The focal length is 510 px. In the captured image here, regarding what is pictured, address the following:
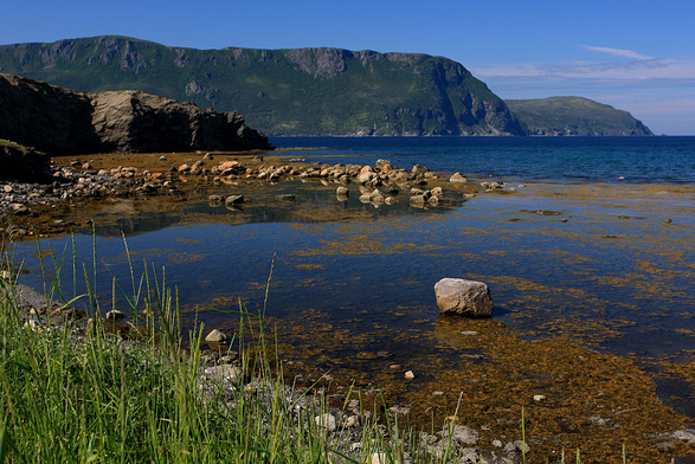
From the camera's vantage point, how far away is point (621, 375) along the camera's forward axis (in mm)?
5397

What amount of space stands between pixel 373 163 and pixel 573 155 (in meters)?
35.5

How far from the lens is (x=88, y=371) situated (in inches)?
126

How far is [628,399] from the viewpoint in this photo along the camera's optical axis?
4.89 m

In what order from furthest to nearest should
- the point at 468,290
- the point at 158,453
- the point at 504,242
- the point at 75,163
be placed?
the point at 75,163, the point at 504,242, the point at 468,290, the point at 158,453

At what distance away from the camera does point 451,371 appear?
18.3 ft

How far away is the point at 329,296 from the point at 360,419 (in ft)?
12.3

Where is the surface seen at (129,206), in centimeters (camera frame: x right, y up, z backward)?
(-796, 93, -1867)

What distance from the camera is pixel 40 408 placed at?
2.45 metres

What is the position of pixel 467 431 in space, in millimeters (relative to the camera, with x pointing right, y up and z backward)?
(1043, -1739, -4386)

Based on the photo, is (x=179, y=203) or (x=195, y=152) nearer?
(x=179, y=203)

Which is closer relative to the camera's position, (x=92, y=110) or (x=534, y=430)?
(x=534, y=430)

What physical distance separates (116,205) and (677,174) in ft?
122

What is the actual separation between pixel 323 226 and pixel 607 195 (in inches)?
583

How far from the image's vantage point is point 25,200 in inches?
692

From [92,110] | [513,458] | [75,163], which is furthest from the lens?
[92,110]

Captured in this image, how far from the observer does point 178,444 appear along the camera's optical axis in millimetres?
2154

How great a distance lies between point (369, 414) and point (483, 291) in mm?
3183

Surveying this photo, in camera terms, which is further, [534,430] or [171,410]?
[534,430]

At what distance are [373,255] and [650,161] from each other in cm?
5431

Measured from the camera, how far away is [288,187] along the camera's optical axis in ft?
86.2

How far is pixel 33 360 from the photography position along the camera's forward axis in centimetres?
228

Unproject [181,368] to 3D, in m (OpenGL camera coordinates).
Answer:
(-0.65, -0.54, -1.99)
